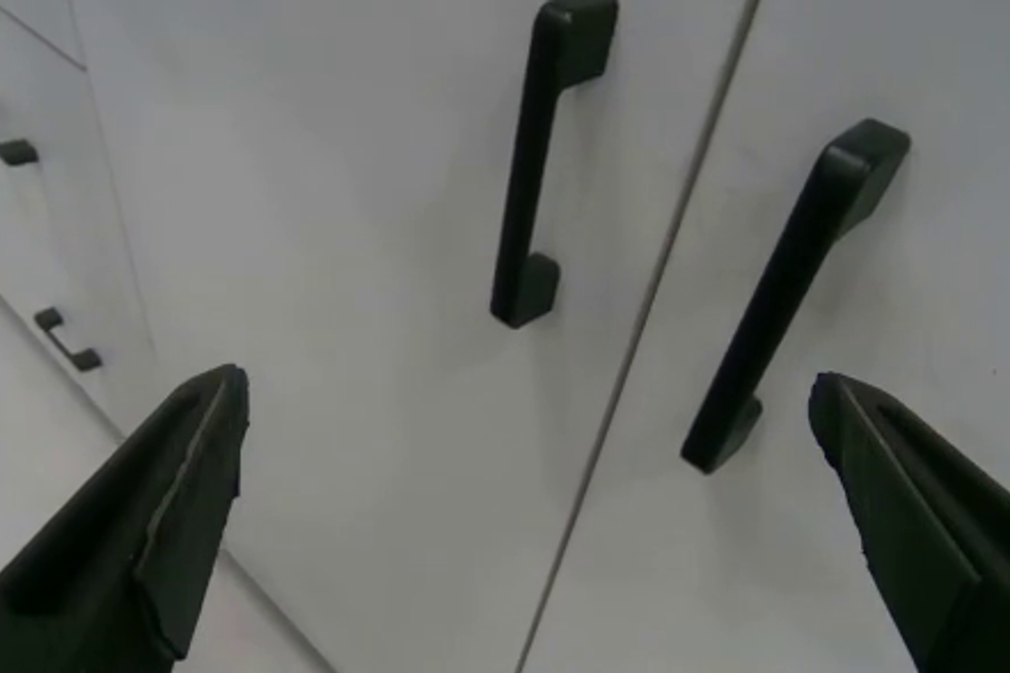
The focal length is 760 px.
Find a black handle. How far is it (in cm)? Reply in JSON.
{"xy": [857, 163], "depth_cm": 15.8}
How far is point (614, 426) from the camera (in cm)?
27.7
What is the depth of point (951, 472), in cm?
9.6
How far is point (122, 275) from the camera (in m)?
0.582
